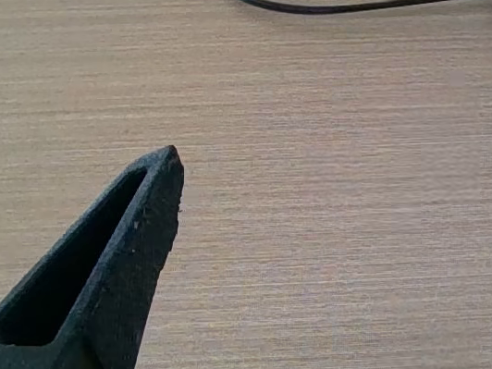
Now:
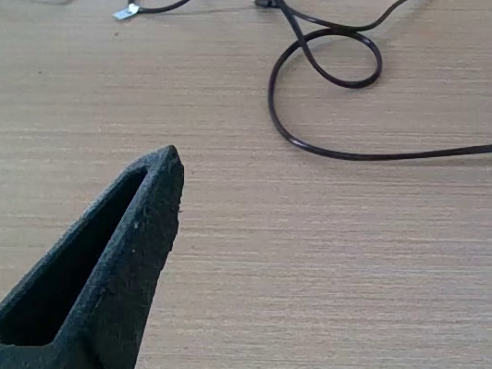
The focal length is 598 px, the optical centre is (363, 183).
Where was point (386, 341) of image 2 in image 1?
[355, 229]
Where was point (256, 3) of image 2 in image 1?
out of view
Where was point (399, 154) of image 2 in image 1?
[361, 4]
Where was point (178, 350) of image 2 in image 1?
hidden
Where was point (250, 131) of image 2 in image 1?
out of view
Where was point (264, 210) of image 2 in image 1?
[205, 81]
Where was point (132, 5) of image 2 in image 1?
out of view
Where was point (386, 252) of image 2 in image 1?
[351, 124]
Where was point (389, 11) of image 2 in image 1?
out of view
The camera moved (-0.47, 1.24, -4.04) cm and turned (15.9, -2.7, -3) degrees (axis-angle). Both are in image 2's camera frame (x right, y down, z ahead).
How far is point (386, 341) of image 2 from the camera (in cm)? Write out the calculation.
In image 1: (355, 229)
Lens distortion: small
With the camera's turn undone = (355, 229) rotated by (-15.9, 2.7, 3) degrees = (377, 404)
Disparity in y = 404 - 341 = 63 px
Pixels from centre = 404 - 183 = 221 px
Depth = (focal length * move down - pixels from centre * move ahead) / disparity = (598 * 1.24 - 221 * (-4.04)) / 63 = (741.52 - (-892.84)) / 63 = 1634.36 / 63 = 25.9 cm
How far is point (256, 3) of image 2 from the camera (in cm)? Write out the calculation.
In image 1: out of view, so can't triangulate
Estimated depth: about 43.5 cm
